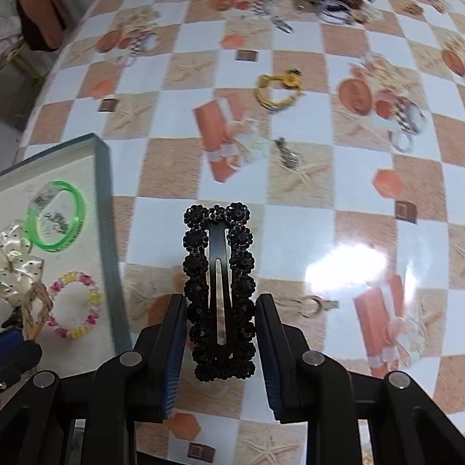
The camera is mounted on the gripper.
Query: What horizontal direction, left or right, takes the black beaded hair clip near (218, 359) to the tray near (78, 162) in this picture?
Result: left
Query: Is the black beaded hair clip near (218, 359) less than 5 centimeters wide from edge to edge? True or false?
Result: True.
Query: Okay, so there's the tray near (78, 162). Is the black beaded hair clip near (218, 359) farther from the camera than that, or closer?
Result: closer
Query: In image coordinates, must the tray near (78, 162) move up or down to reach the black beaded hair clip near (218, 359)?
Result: down
